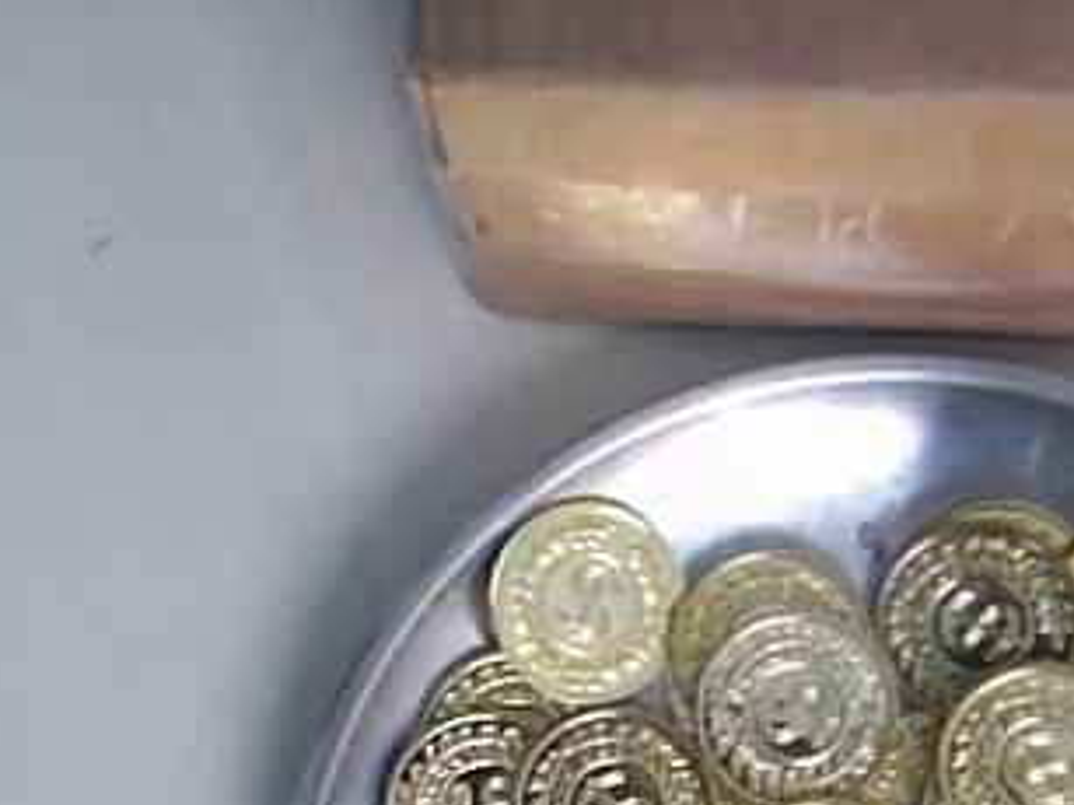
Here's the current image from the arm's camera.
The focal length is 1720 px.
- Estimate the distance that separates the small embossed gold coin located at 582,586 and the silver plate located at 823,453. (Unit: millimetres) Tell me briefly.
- Just about 48 mm.
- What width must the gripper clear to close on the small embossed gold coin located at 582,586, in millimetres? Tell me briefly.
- Around 32 mm across.
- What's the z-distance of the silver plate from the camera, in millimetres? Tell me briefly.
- 297 mm or so.
